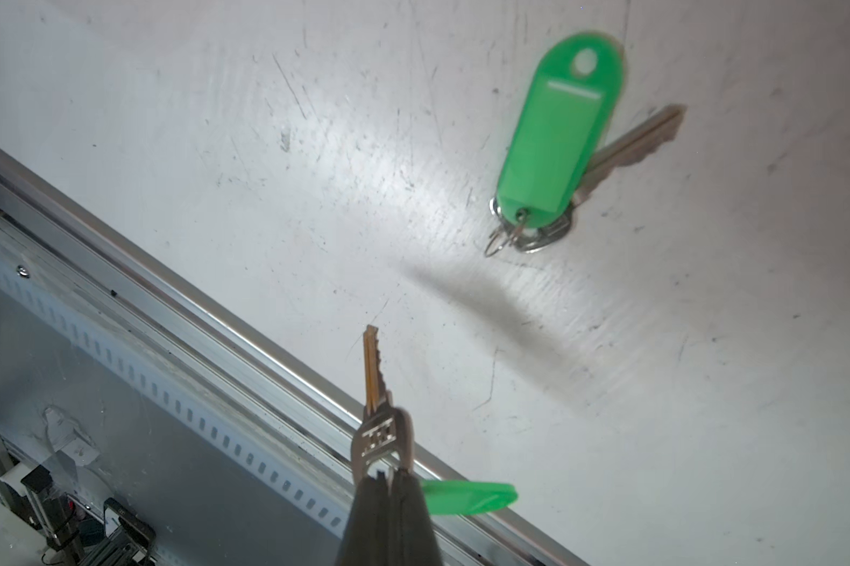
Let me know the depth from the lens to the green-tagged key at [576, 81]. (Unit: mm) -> 97
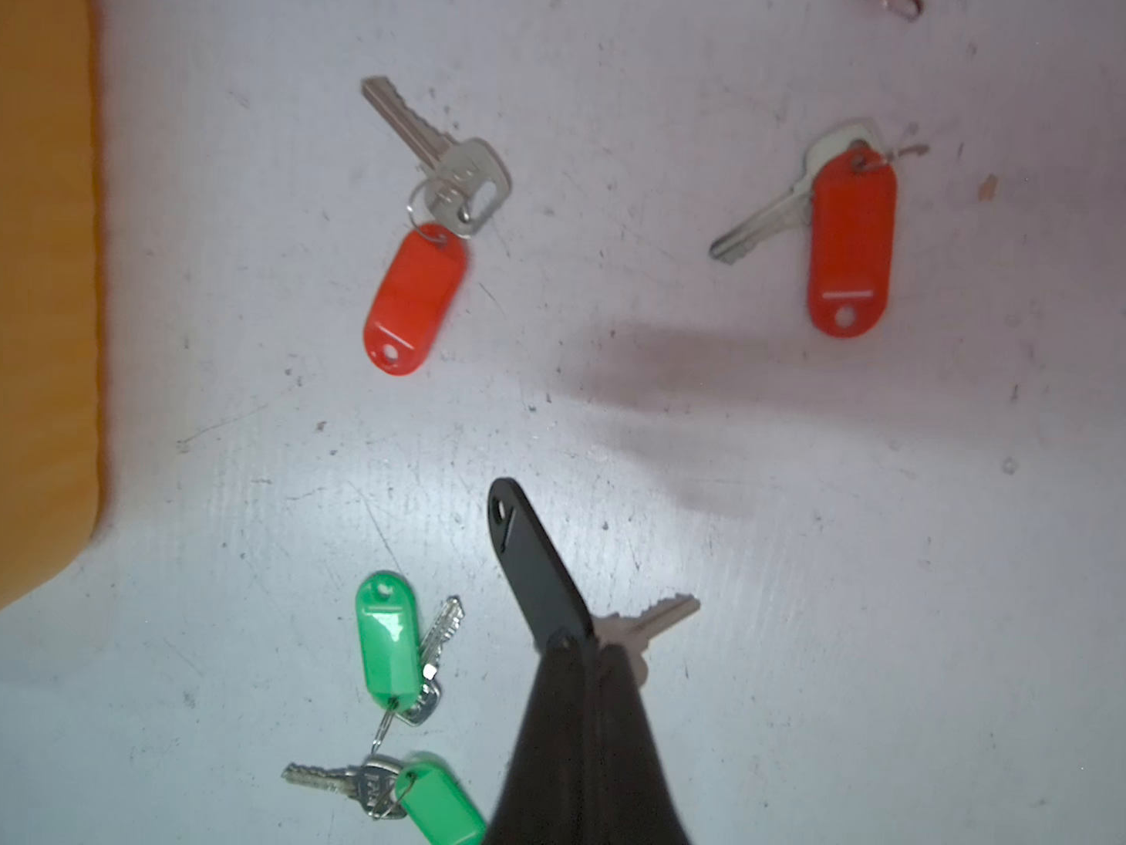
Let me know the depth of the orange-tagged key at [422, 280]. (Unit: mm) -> 165
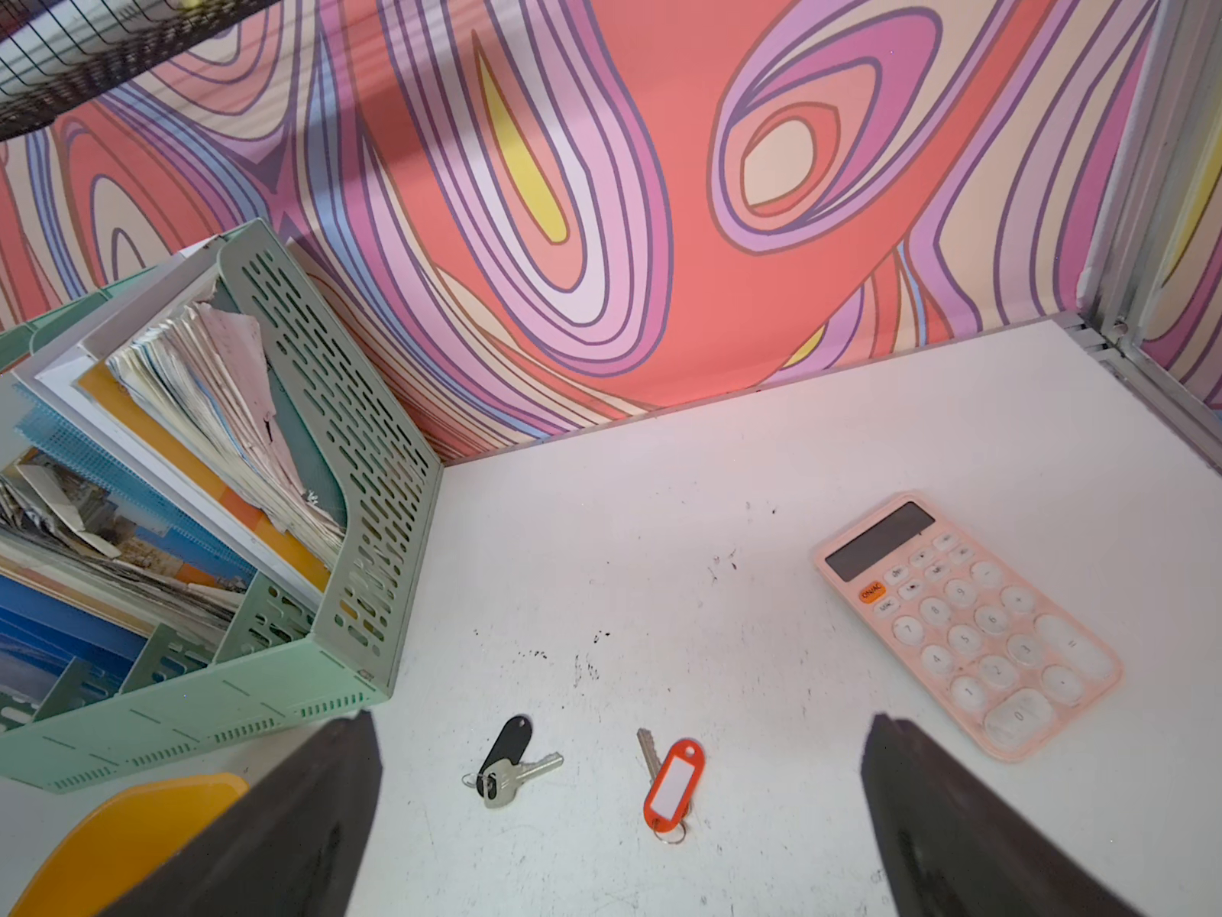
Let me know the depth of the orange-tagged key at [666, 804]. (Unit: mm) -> 295
